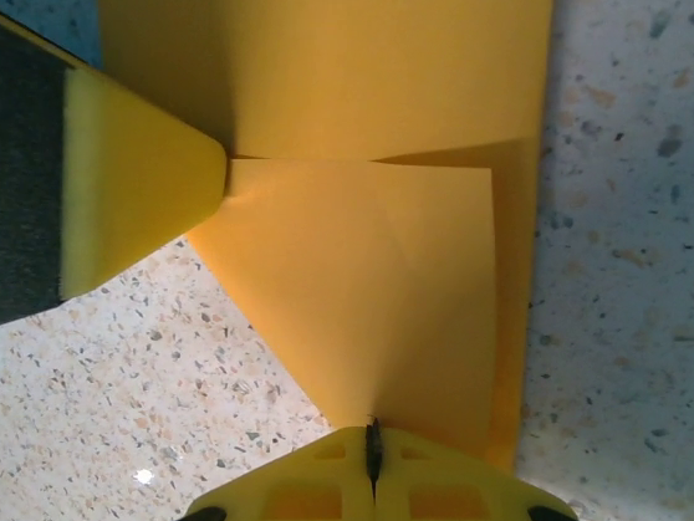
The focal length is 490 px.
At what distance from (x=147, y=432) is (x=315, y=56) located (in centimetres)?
11.9

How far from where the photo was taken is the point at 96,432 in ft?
0.525

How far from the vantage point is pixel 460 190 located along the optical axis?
0.083m

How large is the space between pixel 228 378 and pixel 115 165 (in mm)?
66

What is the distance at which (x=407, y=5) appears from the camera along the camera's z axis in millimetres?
81

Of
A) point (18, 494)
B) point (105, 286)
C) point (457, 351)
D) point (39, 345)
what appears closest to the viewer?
point (457, 351)

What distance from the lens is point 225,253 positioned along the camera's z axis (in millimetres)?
112

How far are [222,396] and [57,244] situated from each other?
0.066m

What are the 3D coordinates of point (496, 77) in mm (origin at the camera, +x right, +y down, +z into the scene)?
(24, -29, 77)

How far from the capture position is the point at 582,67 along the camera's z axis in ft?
0.236

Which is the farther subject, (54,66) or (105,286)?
(105,286)

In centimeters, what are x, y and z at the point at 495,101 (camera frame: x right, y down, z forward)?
(2.4, -2.6, 7.8)

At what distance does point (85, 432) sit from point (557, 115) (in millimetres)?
169

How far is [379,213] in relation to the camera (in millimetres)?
91

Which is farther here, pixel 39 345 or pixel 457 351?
pixel 39 345

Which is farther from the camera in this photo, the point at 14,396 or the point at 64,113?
the point at 14,396

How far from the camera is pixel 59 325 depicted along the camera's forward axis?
0.154 metres

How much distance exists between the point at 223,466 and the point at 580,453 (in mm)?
94

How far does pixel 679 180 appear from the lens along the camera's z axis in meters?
0.070

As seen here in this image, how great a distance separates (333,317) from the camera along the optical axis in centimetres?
10.1

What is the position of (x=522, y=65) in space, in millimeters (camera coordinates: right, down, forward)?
(27, -30, 75)

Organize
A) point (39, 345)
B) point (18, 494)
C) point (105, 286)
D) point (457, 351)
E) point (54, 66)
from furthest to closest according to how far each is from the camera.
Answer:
1. point (18, 494)
2. point (39, 345)
3. point (105, 286)
4. point (457, 351)
5. point (54, 66)

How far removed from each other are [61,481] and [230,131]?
155 mm
